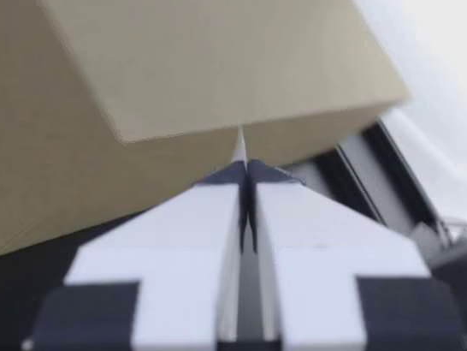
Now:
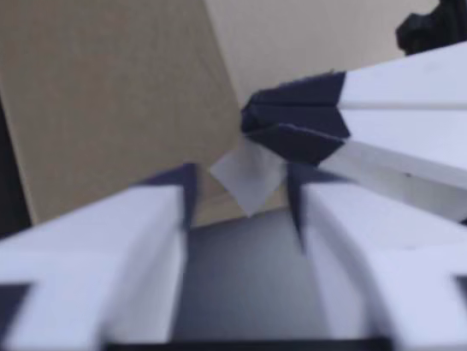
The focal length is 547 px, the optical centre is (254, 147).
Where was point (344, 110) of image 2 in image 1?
moved
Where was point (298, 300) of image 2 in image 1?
[240, 267]
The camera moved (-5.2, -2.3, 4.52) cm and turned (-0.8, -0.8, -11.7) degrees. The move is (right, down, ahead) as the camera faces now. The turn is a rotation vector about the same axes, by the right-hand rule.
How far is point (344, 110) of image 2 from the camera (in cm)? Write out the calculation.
Same point in image 1: it moved, so can't triangulate
Depth: about 14.4 cm
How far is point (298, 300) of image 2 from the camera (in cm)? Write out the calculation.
Same point in image 1: (240, 267)
Lens distortion: small
Corrected for the turn = (240, 267) rotated by (0.8, 0.8, 11.7) degrees = (224, 254)
Shift in x = 224 - 298 = -74 px
Pixels from centre = 224 - 254 = -30 px
Depth = (focal length * move right - pixels from centre * move ahead) / shift = (547 * (-5.2) - (-30) * 4.52) / (-74) = (-2844.4 - (-135.6)) / (-74) = -2708.8 / (-74) = 36.6 cm
